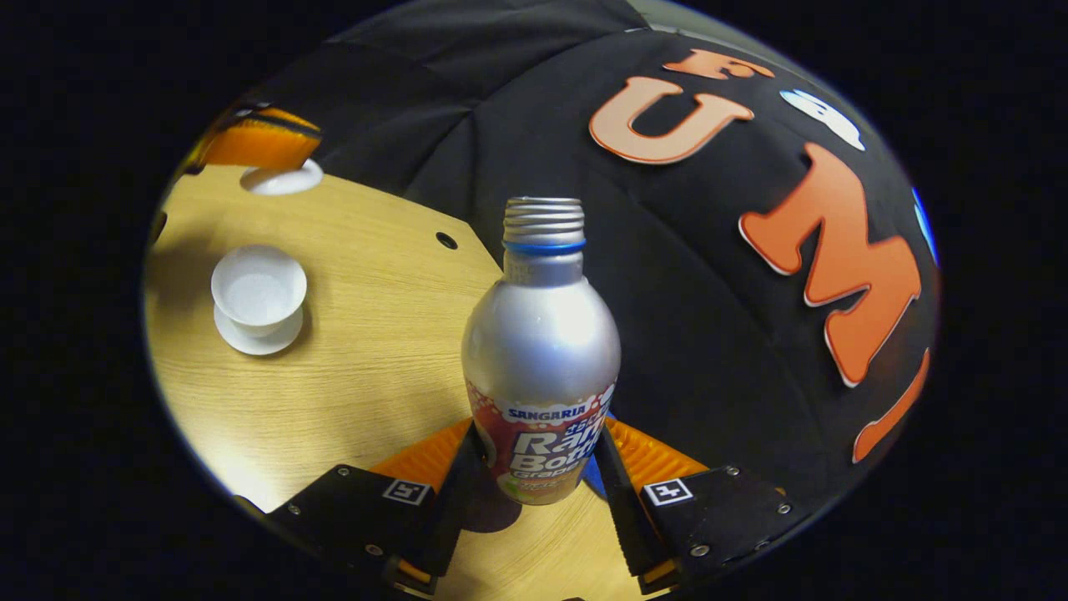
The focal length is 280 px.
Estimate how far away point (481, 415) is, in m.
0.102
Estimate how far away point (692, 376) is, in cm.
36.8
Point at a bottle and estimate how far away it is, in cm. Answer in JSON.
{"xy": [539, 351], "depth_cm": 8.3}
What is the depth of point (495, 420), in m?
0.097
